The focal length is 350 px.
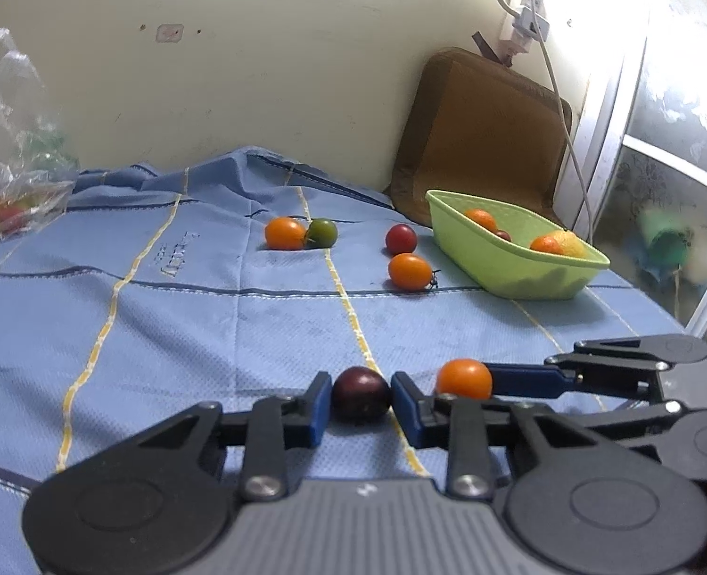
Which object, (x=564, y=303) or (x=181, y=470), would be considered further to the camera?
(x=564, y=303)

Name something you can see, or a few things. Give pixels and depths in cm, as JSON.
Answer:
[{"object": "dark tomato", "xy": [360, 393], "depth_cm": 14.2}, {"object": "blue cloth", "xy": [169, 315], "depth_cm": 18.8}]

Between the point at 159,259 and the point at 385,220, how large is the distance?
25.6cm

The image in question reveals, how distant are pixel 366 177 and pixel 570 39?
520 millimetres

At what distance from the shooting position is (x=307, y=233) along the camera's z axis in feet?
0.972

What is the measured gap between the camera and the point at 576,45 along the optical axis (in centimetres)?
46.8

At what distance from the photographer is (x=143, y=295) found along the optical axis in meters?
0.197

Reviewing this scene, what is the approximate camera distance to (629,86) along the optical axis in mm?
464

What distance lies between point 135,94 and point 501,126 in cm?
54.9

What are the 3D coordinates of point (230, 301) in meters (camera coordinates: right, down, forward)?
(-0.079, 0.009, 0.216)

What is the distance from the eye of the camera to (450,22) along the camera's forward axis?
0.403 meters

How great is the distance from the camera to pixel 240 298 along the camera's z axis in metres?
0.221

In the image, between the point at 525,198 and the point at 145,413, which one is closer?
the point at 145,413

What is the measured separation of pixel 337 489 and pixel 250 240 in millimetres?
267

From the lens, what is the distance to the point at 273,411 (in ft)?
0.309

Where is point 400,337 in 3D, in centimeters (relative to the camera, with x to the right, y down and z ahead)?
(3.0, 3.1, 21.7)

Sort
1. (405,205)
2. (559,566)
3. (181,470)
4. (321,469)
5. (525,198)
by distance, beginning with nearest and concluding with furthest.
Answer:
1. (559,566)
2. (181,470)
3. (321,469)
4. (405,205)
5. (525,198)

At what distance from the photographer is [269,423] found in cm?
8.6
